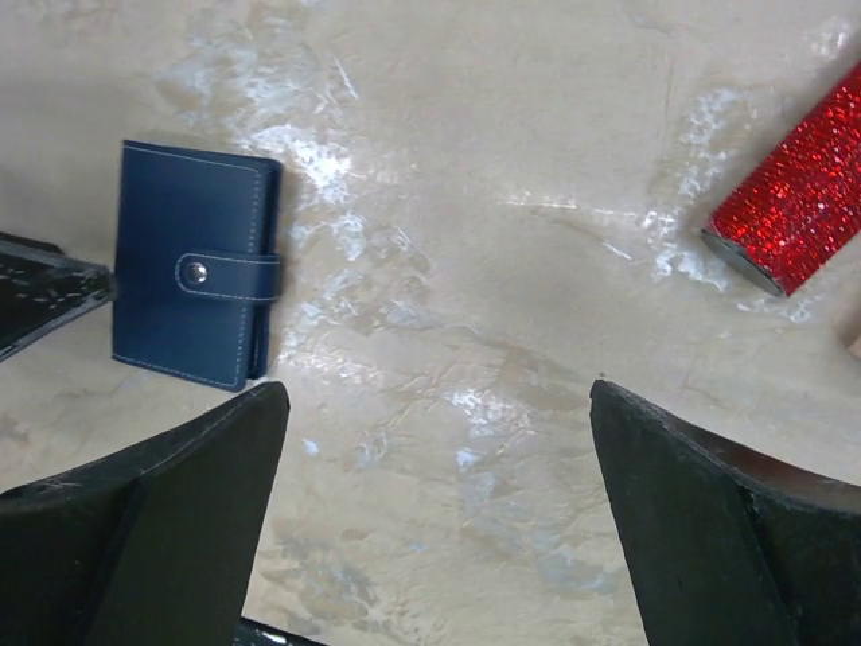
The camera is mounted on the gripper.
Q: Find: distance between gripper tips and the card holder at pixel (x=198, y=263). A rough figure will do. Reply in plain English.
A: From the end effector fingertips to the card holder at pixel (x=198, y=263) it is 0.14 m.
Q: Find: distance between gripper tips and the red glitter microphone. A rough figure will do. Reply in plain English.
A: From the end effector fingertips to the red glitter microphone it is 0.13 m.
